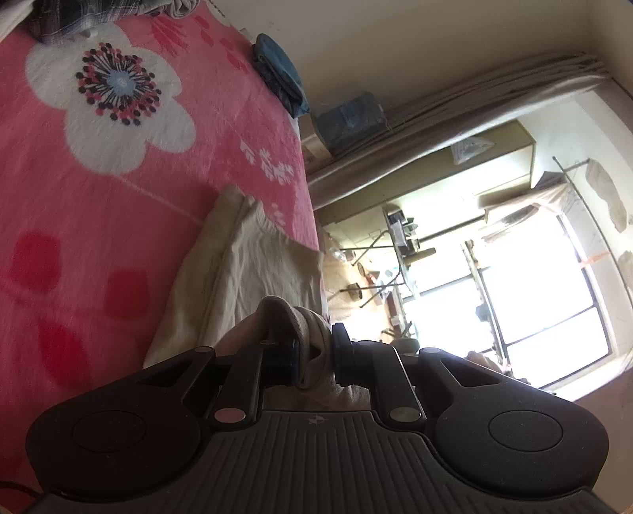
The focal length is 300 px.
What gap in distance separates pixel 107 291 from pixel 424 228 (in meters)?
2.30

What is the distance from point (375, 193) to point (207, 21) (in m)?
1.58

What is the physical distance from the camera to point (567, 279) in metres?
2.08

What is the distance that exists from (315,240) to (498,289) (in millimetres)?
2644

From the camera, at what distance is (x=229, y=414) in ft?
0.20

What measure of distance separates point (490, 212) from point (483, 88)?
96.8 cm

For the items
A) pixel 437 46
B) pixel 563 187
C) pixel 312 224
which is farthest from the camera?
pixel 563 187

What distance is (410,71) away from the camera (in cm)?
143.1

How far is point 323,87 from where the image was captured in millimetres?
1521

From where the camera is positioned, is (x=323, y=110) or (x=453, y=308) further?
(x=453, y=308)

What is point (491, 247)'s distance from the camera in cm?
243.7

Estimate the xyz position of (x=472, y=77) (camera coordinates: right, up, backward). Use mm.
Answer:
(981, 1158, -1425)

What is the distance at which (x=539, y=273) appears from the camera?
2.27 m

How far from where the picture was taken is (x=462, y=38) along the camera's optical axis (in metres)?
1.20

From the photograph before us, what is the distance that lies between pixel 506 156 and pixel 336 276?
4.702 ft

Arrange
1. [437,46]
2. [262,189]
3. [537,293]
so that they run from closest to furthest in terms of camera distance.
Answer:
[262,189], [437,46], [537,293]

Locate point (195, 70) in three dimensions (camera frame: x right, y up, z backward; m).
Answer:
(-0.196, 0.304, -0.375)

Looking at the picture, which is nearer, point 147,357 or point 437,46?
point 147,357

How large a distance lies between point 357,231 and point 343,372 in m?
2.07

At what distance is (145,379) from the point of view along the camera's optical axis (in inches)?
2.76

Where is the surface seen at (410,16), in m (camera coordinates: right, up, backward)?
(0.494, 1.297, -1.113)

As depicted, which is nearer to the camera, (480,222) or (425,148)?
(425,148)

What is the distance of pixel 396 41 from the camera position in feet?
4.12
